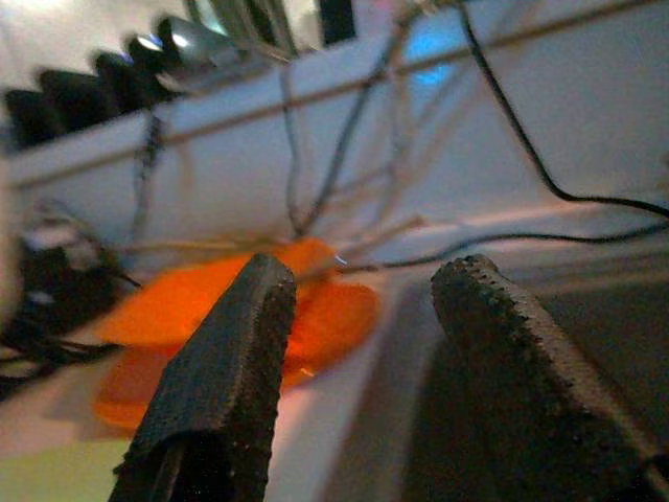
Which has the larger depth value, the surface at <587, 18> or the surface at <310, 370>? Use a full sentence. Of the surface at <587, 18> and the surface at <310, 370>, the one farther from the camera is the surface at <587, 18>.
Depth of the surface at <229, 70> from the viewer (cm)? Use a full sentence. As far as I can tell, the surface at <229, 70> is 41.5 centimetres from the camera.
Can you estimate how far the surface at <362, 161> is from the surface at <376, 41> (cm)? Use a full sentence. The distance separating the surface at <376, 41> and the surface at <362, 161> is roughly 11.1 centimetres.
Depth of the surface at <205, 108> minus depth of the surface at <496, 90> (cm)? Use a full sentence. The depth offset of the surface at <205, 108> relative to the surface at <496, 90> is 14.3 centimetres.
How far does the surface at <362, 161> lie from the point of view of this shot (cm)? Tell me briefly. The surface at <362, 161> sits 42.9 centimetres from the camera.
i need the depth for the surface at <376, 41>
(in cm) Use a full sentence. Looking through the camera, the surface at <376, 41> is about 38.3 centimetres away.
